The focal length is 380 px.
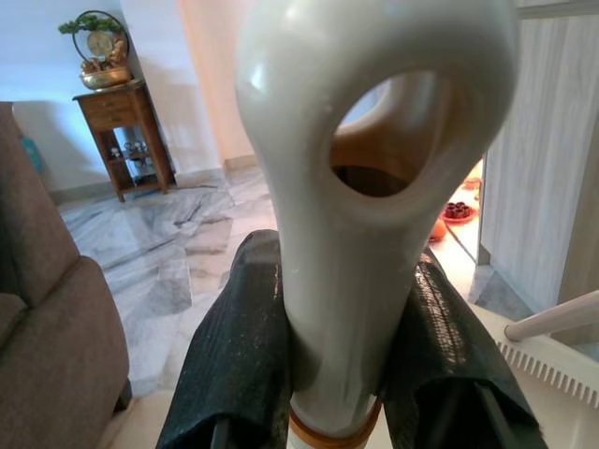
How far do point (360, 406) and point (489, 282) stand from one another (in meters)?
1.29

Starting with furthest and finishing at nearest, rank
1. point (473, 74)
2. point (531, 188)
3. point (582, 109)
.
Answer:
point (531, 188) > point (582, 109) > point (473, 74)

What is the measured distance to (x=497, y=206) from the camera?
1117 millimetres

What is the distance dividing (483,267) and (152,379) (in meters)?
1.12

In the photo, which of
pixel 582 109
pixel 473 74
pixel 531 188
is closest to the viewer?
pixel 473 74

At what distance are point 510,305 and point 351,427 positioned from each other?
1.22m

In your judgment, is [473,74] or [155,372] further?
[155,372]

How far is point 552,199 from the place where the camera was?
0.86 m

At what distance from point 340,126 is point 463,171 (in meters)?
0.02

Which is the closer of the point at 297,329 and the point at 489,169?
the point at 297,329

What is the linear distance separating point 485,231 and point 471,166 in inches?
50.71

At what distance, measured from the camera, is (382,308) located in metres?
0.06

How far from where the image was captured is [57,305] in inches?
31.02

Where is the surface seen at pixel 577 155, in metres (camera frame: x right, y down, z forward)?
(0.546, -0.136, 0.763)

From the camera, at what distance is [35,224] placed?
79.1cm

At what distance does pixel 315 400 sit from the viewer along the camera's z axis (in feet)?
0.24

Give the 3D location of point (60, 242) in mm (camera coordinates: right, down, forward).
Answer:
(-545, 43, 840)

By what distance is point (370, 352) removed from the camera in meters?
0.07

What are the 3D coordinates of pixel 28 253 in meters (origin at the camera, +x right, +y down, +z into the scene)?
(-0.567, 0.062, 0.773)

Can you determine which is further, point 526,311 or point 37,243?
point 526,311

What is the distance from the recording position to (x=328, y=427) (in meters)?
0.08

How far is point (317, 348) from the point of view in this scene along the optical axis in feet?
0.21
